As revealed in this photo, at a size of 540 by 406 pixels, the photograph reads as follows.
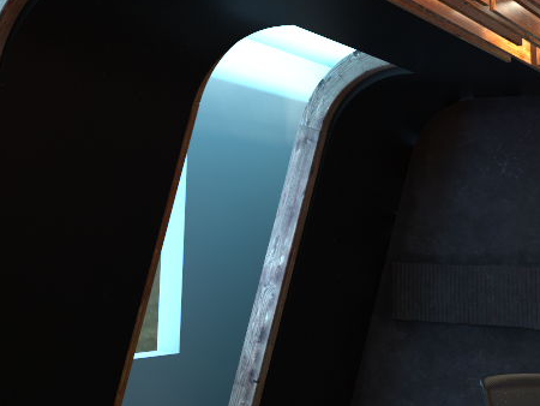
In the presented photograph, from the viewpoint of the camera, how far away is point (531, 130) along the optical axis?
331 inches

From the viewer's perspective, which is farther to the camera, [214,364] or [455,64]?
[214,364]

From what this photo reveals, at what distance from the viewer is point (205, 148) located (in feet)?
27.4

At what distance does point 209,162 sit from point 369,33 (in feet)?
9.16

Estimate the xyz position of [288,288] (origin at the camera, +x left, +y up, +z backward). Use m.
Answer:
(-0.13, -0.58, -7.68)

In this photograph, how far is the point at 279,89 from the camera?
30.8ft

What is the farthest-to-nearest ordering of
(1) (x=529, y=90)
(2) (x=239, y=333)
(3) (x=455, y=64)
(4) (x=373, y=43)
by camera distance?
(2) (x=239, y=333)
(1) (x=529, y=90)
(3) (x=455, y=64)
(4) (x=373, y=43)

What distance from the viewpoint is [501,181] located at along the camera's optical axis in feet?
28.0

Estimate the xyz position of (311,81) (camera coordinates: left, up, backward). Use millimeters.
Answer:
(-393, 1143, -9935)

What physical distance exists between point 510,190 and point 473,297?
88cm

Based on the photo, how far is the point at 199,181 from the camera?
8.29 meters

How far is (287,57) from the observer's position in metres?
9.53

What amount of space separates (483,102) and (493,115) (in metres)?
0.14

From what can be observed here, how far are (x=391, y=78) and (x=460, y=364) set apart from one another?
2494 millimetres

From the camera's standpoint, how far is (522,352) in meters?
8.41

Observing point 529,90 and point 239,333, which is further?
point 239,333

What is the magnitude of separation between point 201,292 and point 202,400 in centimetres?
79

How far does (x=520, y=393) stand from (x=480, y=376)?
2.79 meters

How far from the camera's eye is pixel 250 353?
768 centimetres

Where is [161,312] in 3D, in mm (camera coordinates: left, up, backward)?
(819, -803, -8170)

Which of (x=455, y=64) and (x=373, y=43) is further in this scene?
(x=455, y=64)

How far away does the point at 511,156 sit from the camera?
27.9 feet

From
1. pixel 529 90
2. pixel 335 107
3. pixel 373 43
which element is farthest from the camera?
pixel 529 90
